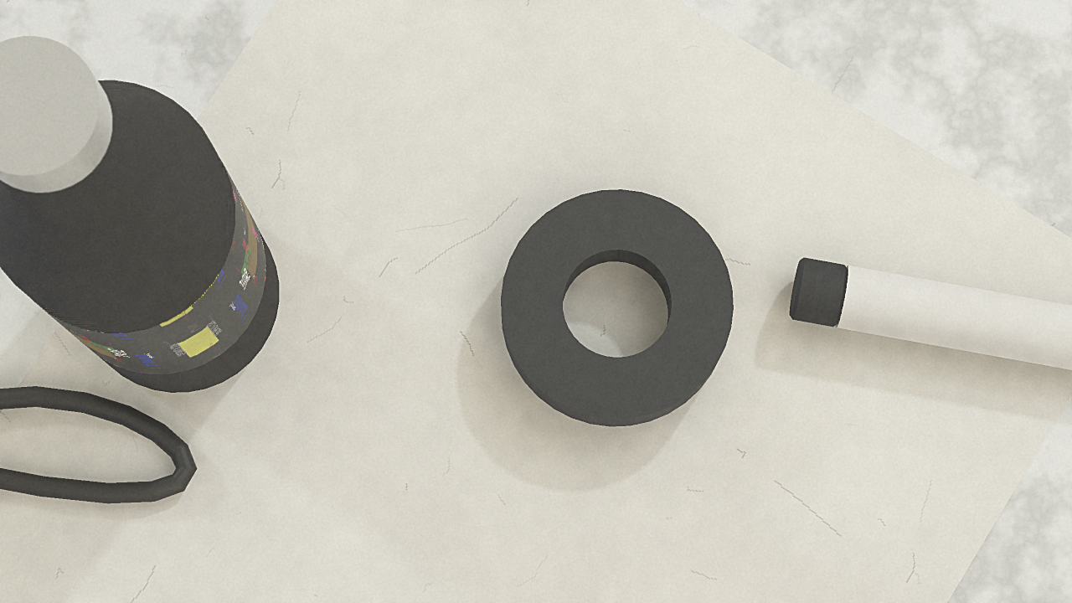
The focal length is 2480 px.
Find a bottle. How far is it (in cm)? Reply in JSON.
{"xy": [127, 224], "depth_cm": 57.5}
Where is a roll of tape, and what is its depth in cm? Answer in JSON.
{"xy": [641, 244], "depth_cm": 73.0}
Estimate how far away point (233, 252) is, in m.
0.64
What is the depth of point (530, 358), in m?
0.72
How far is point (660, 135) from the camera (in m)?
0.76
